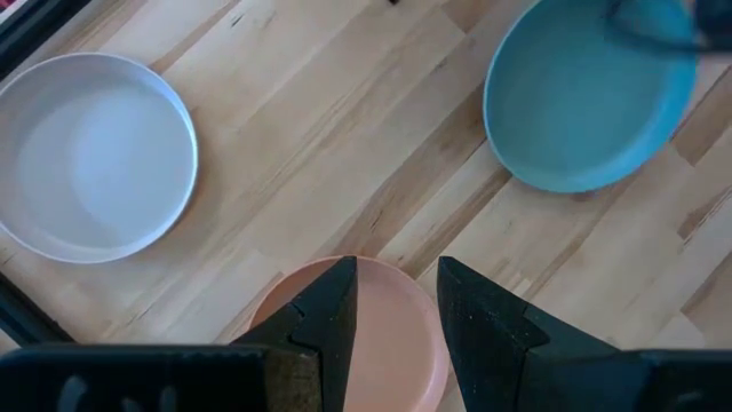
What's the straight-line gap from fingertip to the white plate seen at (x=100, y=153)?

354mm.

